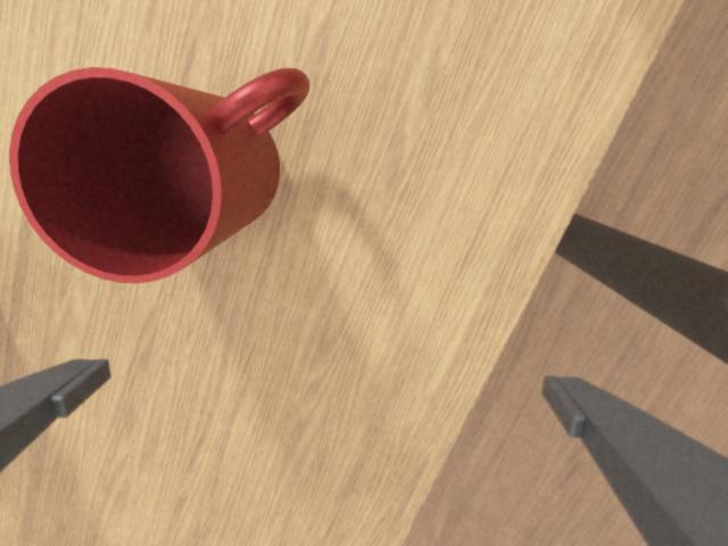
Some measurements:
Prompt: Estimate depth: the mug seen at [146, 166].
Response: 24.1 centimetres.

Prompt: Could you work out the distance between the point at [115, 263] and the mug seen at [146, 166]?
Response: 8.8 centimetres.

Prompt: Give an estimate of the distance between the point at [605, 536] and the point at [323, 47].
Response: 162.8 centimetres.

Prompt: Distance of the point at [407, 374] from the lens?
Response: 28.5 centimetres.

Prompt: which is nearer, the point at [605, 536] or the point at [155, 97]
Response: The point at [155, 97].

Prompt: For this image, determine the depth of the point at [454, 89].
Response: 23.4 centimetres.

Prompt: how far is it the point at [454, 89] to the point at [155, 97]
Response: 14.8 centimetres.

